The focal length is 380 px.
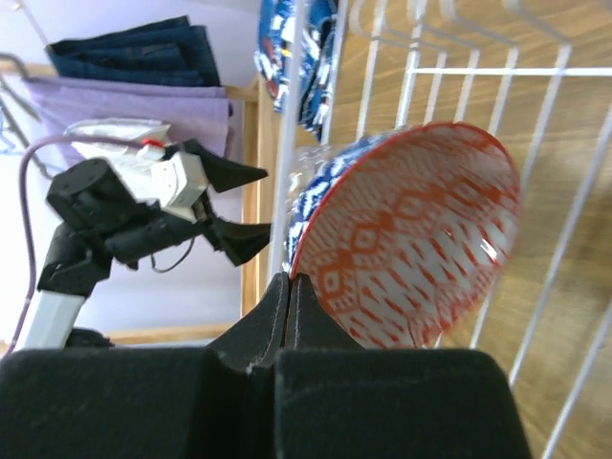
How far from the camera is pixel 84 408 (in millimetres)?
31

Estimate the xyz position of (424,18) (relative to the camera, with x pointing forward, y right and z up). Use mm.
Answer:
(309, 96, 177)

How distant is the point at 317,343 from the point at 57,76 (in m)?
0.741

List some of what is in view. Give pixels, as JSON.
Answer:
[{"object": "rack wires", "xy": [421, 72]}]

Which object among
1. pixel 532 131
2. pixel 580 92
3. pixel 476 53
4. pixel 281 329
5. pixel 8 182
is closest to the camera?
pixel 281 329

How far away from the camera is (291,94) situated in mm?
277

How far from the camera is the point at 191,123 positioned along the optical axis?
2.225 feet

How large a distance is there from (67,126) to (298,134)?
40.8 centimetres

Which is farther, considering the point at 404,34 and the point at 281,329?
the point at 404,34

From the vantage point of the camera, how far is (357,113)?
1.414 feet

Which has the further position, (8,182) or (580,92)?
(8,182)

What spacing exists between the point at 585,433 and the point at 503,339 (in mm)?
60

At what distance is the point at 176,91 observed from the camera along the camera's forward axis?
2.171 feet

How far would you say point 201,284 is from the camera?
98.9 cm

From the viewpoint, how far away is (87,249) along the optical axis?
42.5 centimetres

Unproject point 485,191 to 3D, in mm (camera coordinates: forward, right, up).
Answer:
(174, 82, 19)

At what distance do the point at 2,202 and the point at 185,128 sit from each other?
0.462 m

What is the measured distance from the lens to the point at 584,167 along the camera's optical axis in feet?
0.610
